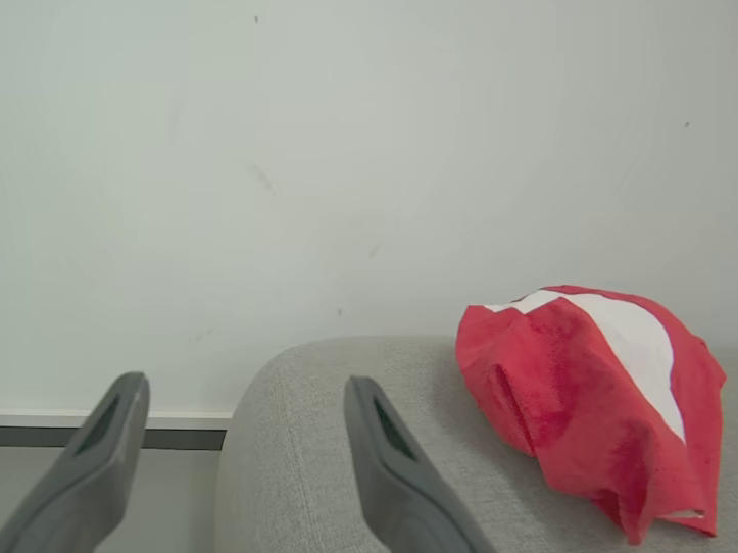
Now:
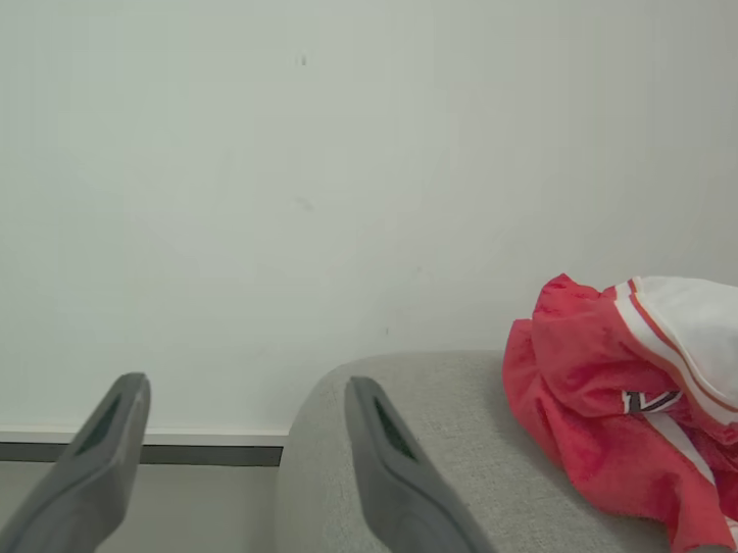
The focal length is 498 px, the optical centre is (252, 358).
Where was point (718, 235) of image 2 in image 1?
[666, 225]
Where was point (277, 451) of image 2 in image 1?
[219, 435]
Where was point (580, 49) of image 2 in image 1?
[544, 24]
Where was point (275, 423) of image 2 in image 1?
[217, 406]
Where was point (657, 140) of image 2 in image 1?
[614, 125]
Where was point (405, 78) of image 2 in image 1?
[364, 42]
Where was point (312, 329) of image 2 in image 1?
[261, 308]
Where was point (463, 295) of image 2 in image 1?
[416, 277]
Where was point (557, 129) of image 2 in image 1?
[517, 107]
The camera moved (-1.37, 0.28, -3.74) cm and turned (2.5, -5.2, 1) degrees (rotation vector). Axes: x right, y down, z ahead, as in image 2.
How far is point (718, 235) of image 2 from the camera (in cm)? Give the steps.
Match in image 1: (666, 225)
Lens distortion: too large to triangulate
Estimated depth: about 66.8 cm
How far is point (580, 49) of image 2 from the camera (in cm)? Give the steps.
Match in image 1: (544, 24)
Lens distortion: too large to triangulate
Estimated depth: about 56.5 cm
